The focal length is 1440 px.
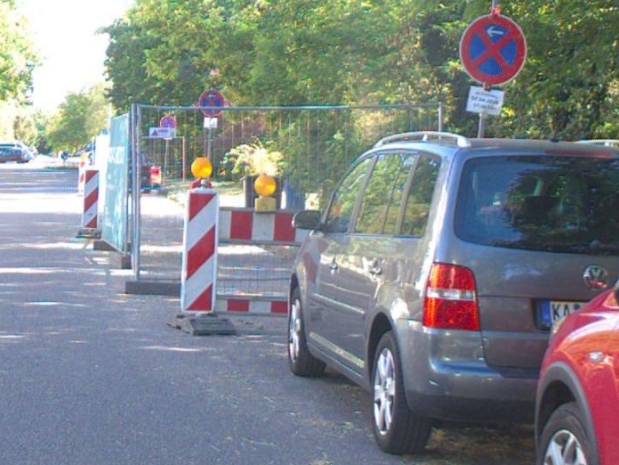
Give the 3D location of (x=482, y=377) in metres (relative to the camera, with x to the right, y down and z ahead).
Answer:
(0.83, 0.66, 7.08)

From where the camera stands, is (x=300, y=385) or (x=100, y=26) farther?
(x=100, y=26)

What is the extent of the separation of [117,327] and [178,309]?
1831 millimetres

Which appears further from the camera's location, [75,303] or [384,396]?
[75,303]

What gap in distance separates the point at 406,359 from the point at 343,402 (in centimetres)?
187

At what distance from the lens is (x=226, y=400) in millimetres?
9101

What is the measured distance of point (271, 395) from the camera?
9436 mm

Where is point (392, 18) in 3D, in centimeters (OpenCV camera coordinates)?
(114, -282, 1996)

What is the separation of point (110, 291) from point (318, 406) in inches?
278

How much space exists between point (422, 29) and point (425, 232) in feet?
48.2

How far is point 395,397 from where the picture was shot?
787 centimetres

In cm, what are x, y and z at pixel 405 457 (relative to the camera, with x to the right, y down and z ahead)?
(49, 111, 761)

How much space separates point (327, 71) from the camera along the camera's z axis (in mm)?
24650

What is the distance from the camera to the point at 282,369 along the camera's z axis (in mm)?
10601

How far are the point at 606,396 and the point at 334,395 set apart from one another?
4.29m

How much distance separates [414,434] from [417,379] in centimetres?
34

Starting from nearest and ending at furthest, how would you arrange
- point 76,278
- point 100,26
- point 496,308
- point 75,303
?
point 496,308 → point 75,303 → point 76,278 → point 100,26

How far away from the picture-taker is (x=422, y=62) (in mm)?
20142

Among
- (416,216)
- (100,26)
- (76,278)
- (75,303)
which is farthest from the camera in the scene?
(100,26)

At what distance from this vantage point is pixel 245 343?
38.8 ft

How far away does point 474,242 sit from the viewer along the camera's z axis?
282 inches

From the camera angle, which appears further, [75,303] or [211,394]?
[75,303]

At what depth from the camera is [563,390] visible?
5902mm
